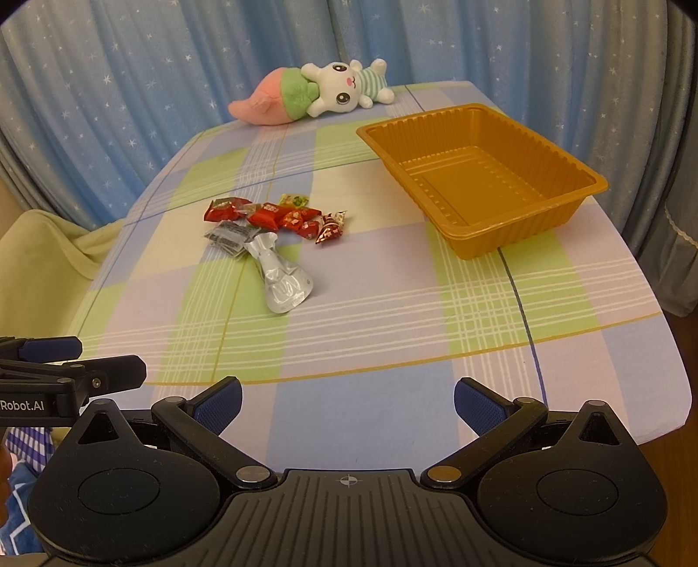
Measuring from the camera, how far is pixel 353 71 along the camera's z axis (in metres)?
0.57

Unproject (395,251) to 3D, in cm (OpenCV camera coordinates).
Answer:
(5.1, -5.3, 34.0)

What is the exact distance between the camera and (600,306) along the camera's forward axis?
24.1cm

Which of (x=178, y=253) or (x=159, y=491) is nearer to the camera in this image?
(x=159, y=491)

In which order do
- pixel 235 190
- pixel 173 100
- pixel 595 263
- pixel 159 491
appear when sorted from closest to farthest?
1. pixel 159 491
2. pixel 595 263
3. pixel 235 190
4. pixel 173 100

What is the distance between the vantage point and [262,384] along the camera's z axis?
27.6cm

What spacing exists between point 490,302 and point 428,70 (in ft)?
2.50

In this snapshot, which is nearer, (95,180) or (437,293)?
(437,293)

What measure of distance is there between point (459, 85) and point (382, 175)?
1.551 feet

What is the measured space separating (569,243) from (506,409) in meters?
0.30

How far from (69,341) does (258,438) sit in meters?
0.18

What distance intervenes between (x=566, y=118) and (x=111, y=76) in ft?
4.65

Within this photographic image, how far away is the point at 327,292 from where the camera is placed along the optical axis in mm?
326

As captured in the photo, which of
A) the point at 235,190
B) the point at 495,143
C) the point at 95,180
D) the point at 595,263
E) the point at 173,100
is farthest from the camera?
the point at 95,180

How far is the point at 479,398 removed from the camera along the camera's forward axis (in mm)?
109

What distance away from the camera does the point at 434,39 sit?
0.63 m

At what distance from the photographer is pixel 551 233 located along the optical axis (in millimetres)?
307

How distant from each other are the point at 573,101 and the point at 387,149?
881 millimetres

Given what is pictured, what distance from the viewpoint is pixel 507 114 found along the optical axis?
2.723ft

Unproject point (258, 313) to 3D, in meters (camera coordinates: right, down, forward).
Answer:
(-0.092, 0.012, 0.328)

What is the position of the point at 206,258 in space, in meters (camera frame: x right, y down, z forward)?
(-0.189, -0.058, 0.409)

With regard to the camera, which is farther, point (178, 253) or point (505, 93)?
point (505, 93)

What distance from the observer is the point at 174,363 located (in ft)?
1.02
